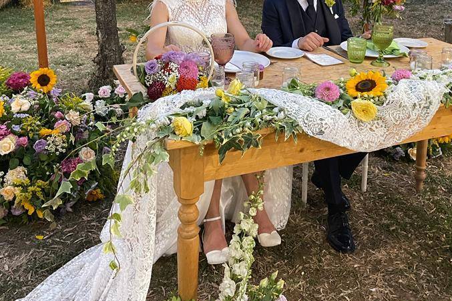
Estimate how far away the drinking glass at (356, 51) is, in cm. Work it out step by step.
Edges: (356, 37), (356, 63)
Actual size ≈ 12.4 cm
Apparent size = 63 - 37 = 26 px
Focal length ≈ 530 px
Depth = focal length * actual size / apparent size = 530 * 12.4 / 26 = 252.8 cm
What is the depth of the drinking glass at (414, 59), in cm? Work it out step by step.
Edges: (425, 50), (411, 70)
Actual size ≈ 10.8 cm
Apparent size = sqrt((425 - 411)^2 + (70 - 50)^2) = 24 px
Depth = focal length * actual size / apparent size = 530 * 10.8 / 24 = 238.5 cm
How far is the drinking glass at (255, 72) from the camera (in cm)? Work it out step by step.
Edges: (254, 61), (254, 86)
Actual size ≈ 9.8 cm
Apparent size = 86 - 61 = 25 px
Depth = focal length * actual size / apparent size = 530 * 9.8 / 25 = 207.8 cm
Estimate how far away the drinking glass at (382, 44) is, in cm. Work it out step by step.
Edges: (383, 23), (380, 67)
Actual size ≈ 20.7 cm
Apparent size = sqrt((383 - 380)^2 + (67 - 23)^2) = 44 px
Depth = focal length * actual size / apparent size = 530 * 20.7 / 44 = 249.3 cm
